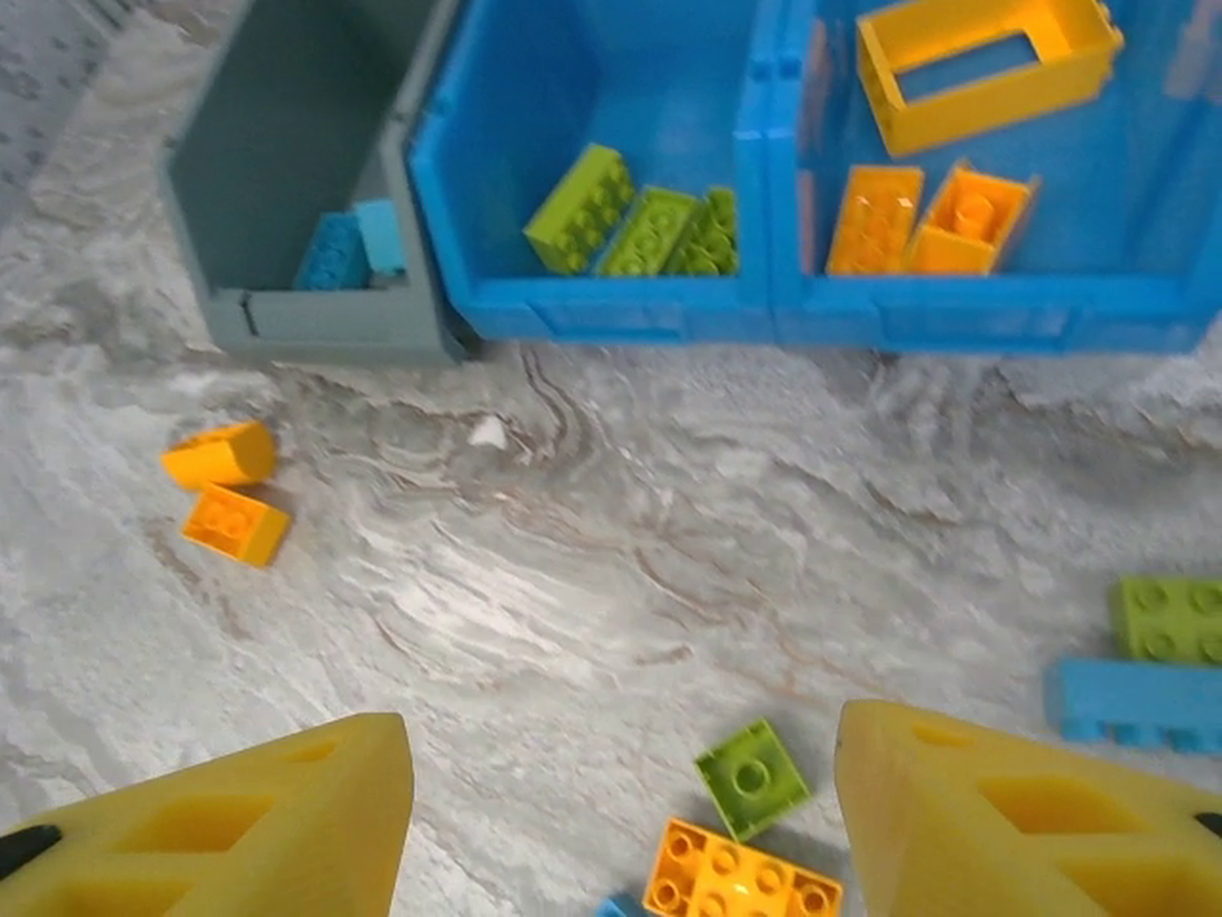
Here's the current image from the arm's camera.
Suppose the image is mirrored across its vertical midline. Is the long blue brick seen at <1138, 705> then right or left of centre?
left
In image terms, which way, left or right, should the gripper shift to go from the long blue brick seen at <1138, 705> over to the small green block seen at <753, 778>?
left
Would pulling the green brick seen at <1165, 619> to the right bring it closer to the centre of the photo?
no
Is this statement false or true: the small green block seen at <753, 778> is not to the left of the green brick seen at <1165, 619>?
false
